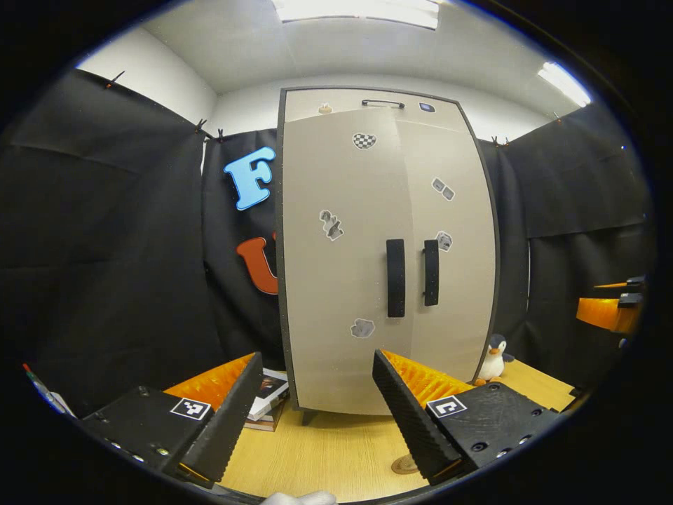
Prompt: closer one? the spot at pixel column 487, row 261 / the spot at pixel column 264, row 300
Response: spot at pixel column 487, row 261

Prompt: The spot at pixel column 319, row 146 — depth, in millimeters? Number only.
Response: 427

Prompt: Would you say the spot at pixel column 439, row 259 lies more than 300 mm from where the camera is? True or false?
Response: true

